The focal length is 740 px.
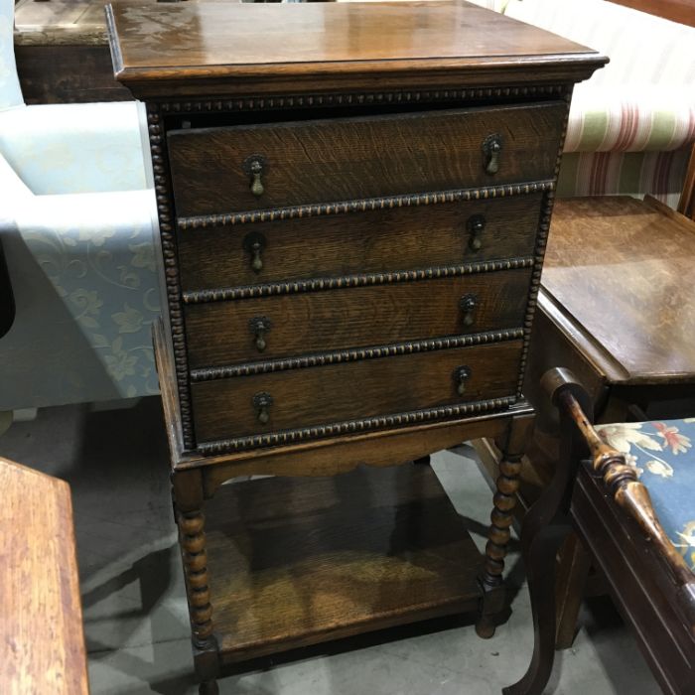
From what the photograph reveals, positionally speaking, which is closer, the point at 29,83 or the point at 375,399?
the point at 375,399

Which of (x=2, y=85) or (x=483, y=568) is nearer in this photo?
(x=483, y=568)

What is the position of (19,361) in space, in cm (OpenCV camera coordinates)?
(-70, 3, 159)

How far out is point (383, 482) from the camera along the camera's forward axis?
1.73 metres

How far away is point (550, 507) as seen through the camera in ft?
3.75

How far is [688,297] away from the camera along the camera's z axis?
1407 mm

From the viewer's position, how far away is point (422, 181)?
989mm

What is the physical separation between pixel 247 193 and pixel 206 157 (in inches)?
2.7

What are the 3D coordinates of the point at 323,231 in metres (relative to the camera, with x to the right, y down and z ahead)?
(-0.03, -0.15, 0.98)

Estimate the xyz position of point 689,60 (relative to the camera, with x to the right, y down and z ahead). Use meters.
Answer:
(1.06, -0.89, 2.30)

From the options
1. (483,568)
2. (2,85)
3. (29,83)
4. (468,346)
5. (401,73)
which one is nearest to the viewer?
(401,73)

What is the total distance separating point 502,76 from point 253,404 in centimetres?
56

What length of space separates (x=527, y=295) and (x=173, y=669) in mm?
980

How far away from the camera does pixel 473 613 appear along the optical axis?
1573 millimetres

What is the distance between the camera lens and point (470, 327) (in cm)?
114

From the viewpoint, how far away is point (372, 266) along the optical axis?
104 centimetres

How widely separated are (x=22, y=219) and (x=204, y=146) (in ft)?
2.25

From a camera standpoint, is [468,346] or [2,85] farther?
[2,85]

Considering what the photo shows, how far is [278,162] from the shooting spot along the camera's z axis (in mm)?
916

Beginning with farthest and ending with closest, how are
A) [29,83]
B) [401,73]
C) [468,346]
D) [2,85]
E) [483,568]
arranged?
[29,83] > [2,85] > [483,568] > [468,346] > [401,73]

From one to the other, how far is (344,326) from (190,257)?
25cm

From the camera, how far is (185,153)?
87cm

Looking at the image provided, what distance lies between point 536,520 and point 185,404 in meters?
0.58
